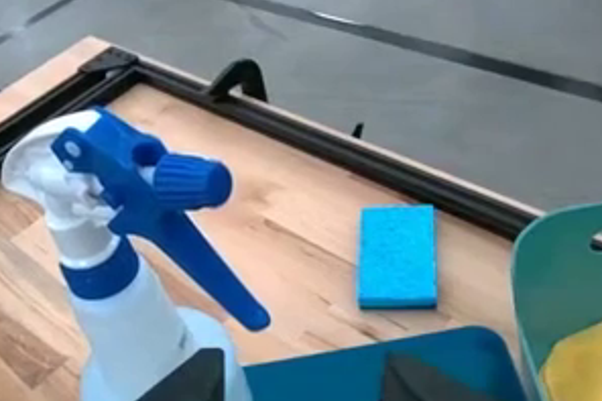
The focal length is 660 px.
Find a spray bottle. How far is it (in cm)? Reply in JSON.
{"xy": [116, 190], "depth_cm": 21.9}
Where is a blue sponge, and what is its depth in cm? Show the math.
Location: (397, 228)
Edge pixels: (360, 257), (434, 257)
Size in pixels = 434 − 360 = 74 px
Real size ≈ 6.0 cm
Distance from the camera = focal length × real size ÷ size in pixels = 660 × 6.0 ÷ 74 = 53.5 cm
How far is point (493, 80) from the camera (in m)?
2.165
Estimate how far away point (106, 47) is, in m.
0.928
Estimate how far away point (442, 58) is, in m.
2.305
